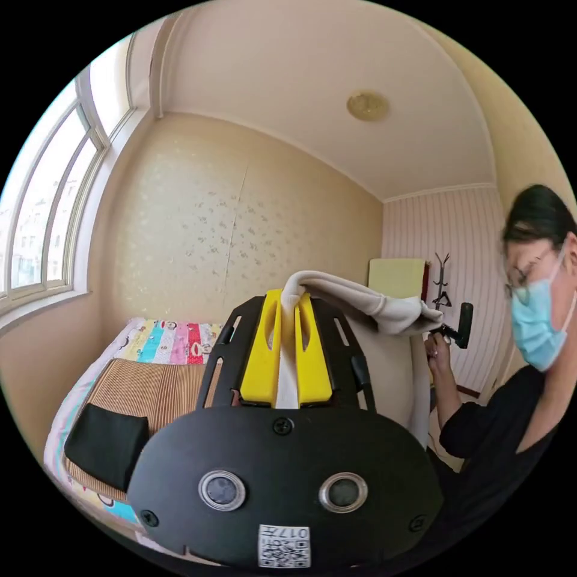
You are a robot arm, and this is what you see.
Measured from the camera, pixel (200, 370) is 90.6 cm away.
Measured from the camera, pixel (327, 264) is 232.3 cm away.
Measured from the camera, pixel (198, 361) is 100.1 cm away.
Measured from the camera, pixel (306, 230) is 208.3 cm away.
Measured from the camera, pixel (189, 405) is 61.8 cm away.
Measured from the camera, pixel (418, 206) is 221.4 cm away.
